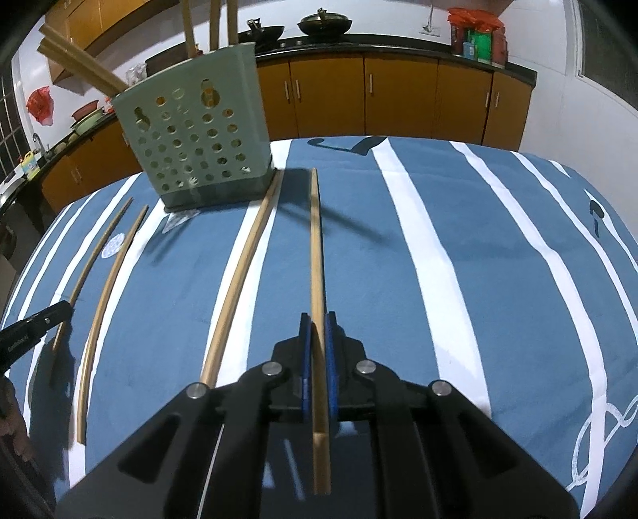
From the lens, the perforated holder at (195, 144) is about 179 millimeters away.
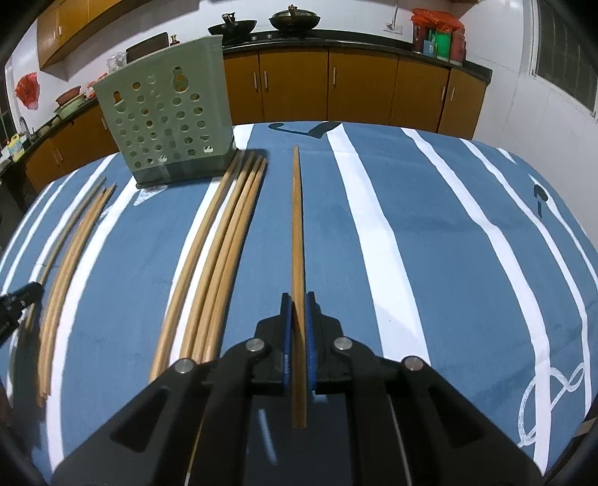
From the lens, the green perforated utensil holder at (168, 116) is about 168 millimeters away.
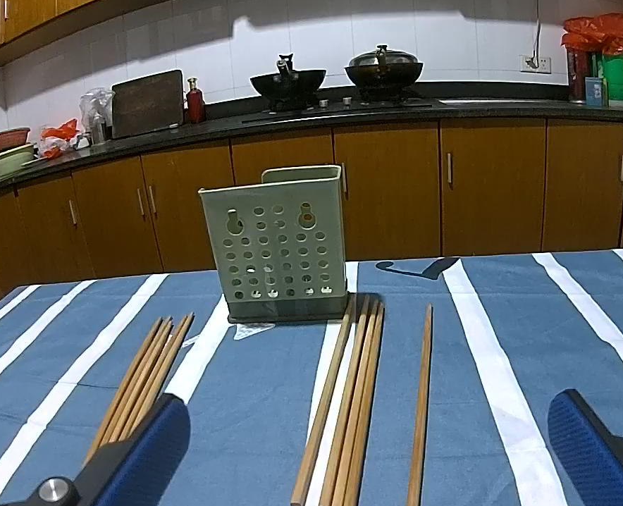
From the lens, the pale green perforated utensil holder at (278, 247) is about 423 millimeters away.
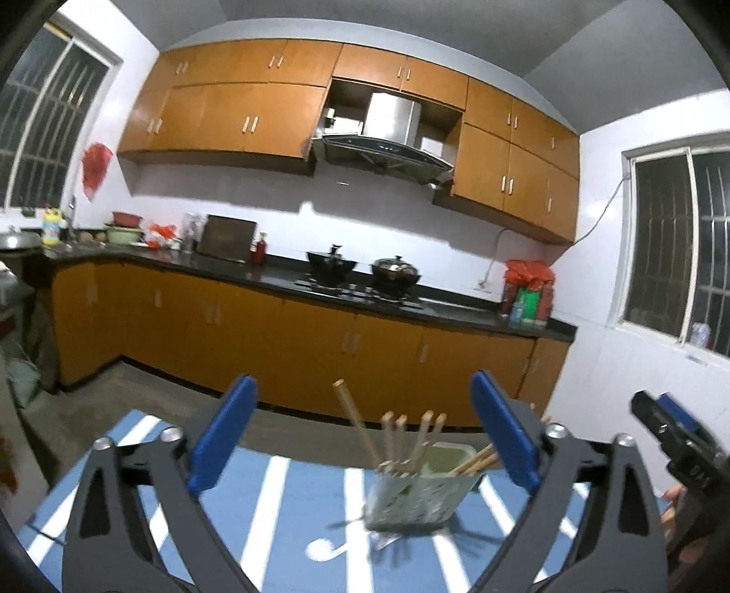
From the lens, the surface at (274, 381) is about 1500 millimeters away.
